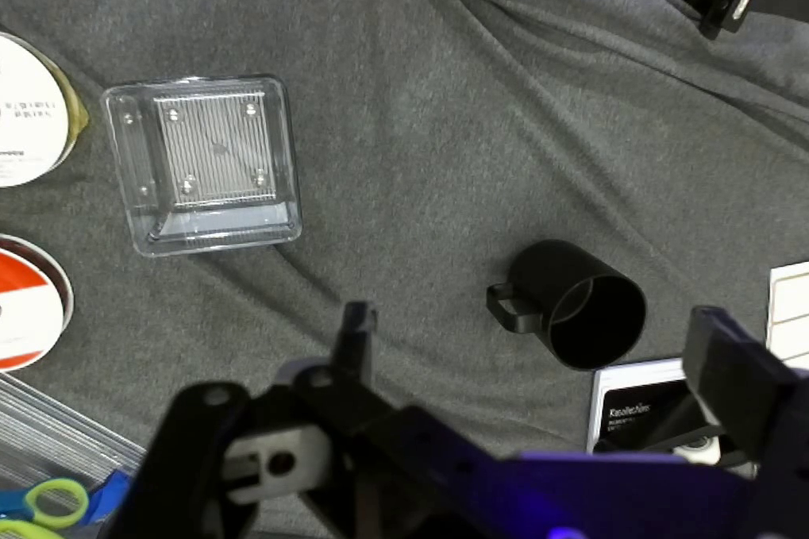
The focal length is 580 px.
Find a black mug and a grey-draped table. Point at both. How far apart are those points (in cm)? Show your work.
Black mug: pixel (556, 281), depth ≈ 46.6 cm
Grey-draped table: pixel (414, 133), depth ≈ 47.2 cm
Difference across the image ≈ 16.6 cm
Depth difference = 47.2 - 46.6 = 0.6 cm
Total distance = sqrt(difference across the image^2 + depth difference^2) = sqrt(16.6^2 + 0.6^2) = 16.6 cm
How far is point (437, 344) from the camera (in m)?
0.55
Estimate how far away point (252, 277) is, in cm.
48.3
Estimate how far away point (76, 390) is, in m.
0.48
